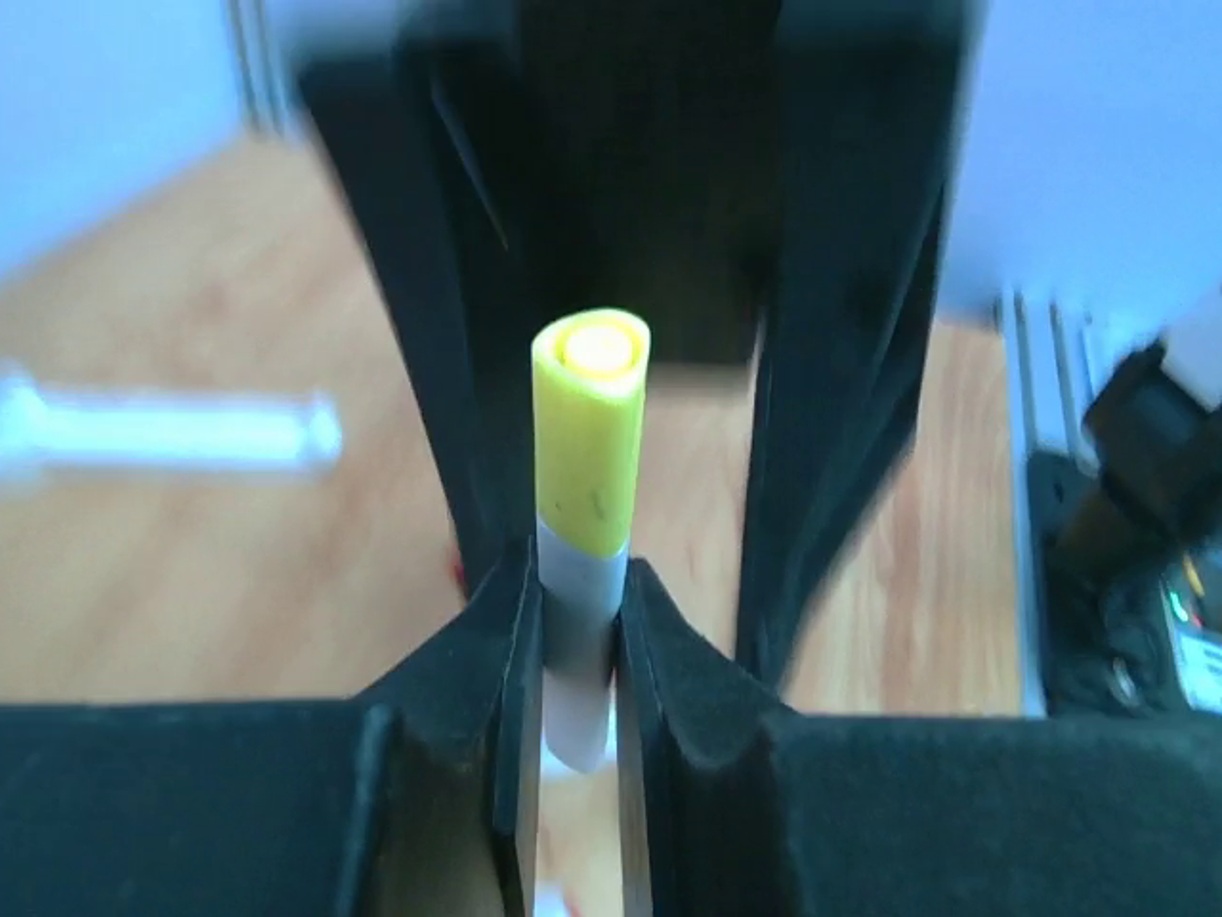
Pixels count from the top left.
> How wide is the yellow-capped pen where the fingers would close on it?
Roughly 1.2 cm
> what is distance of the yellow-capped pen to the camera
Roughly 8.5 cm
